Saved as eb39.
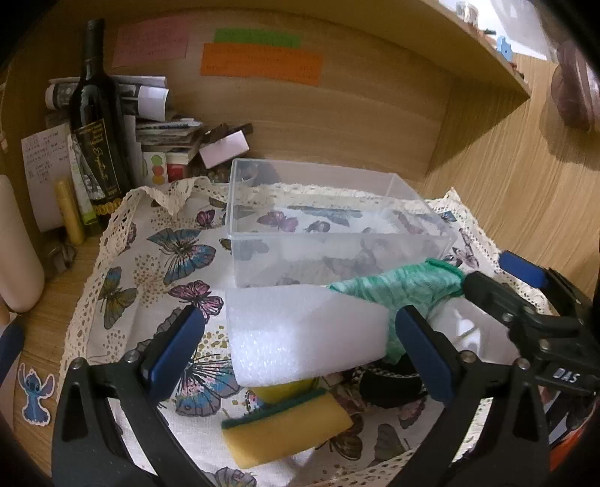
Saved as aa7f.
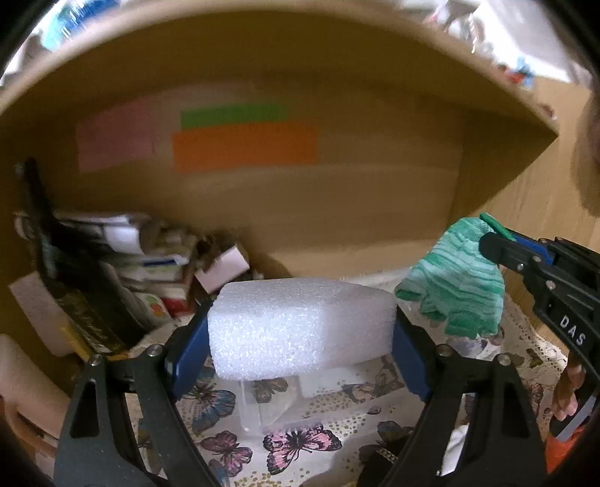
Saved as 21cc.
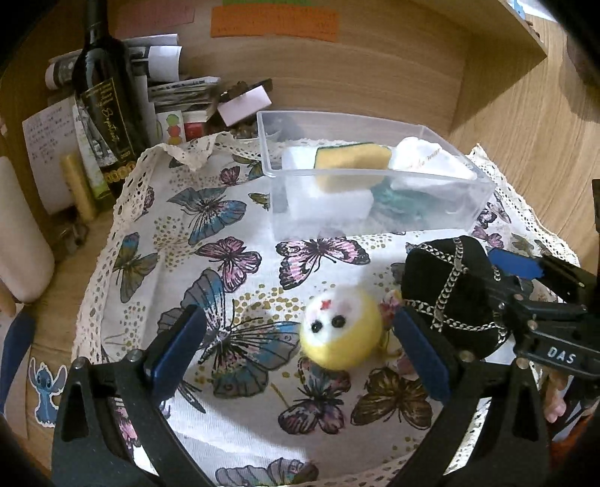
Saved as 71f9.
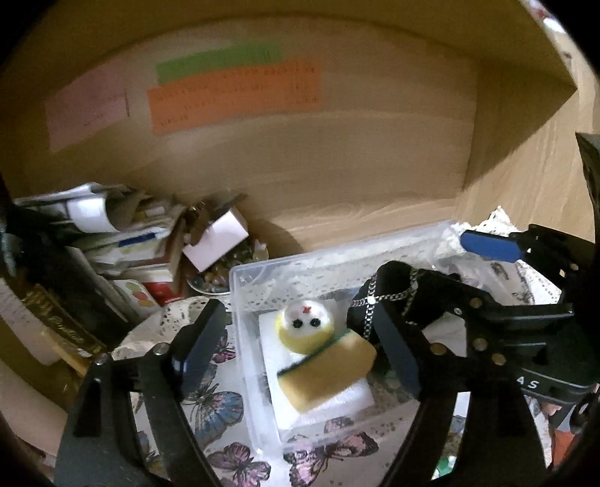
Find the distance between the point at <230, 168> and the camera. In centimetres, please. around 26.8 cm
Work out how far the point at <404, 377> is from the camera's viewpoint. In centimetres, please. around 6.9 cm
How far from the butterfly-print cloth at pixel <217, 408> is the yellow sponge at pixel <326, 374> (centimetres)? around 11.7 cm
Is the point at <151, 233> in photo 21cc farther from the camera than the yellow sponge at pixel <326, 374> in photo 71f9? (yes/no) yes
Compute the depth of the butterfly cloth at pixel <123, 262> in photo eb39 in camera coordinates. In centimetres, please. around 19.7 cm
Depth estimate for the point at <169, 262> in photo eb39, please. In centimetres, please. around 22.2 cm
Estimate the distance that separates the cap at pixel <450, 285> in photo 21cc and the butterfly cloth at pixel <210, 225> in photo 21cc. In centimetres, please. around 20.4 cm
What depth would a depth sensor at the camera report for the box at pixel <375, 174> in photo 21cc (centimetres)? around 16.3 cm
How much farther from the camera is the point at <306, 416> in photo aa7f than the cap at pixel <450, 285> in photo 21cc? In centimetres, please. 7.1 cm
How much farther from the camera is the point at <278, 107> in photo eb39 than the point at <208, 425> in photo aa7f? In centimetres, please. 18.1 cm
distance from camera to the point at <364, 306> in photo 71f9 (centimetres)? around 18.1 cm
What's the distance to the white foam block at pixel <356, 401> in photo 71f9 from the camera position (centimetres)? around 16.1 cm
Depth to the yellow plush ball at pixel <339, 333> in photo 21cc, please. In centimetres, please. around 10.5 cm
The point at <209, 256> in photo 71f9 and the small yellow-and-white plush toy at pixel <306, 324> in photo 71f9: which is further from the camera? the point at <209, 256> in photo 71f9
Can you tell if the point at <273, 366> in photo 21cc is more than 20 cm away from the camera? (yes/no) no
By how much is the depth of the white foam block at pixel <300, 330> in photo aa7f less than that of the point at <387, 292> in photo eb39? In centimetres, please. 8.2 cm
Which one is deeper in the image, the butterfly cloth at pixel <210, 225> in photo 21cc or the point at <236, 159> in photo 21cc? the point at <236, 159> in photo 21cc
